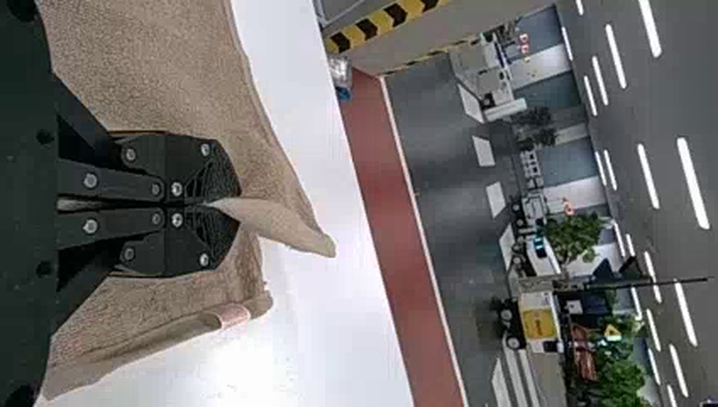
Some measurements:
Q: Could you estimate how far the point at x=359, y=373 is from the camera? No need to be exact. Tell me briefly.
A: 44 cm.
Q: Please report the distance between the lens and the point at x=454, y=328. No need to be exact. Answer in a sentence.
A: It's 336 cm away.
Q: What's the z-distance of the point at x=285, y=287 from the camera? No need to be exact. Answer in a sentence.
A: I'd say 36 cm.
Q: Depth to the point at x=495, y=187, please. No need to be exact. Tell me briefly.
A: About 718 cm from the camera.
Q: Could you check if the point at x=463, y=245 is closer to the camera than 680 cm?
A: yes
Q: How much distance separates the camera from the point at x=380, y=158? No need to be exact. Tell me briefly.
A: About 281 cm.
Q: Calculate the distance from the point at x=359, y=99 to the point at x=380, y=158. No need to be exact. Tell me briefly.
A: Somewhere around 47 cm.
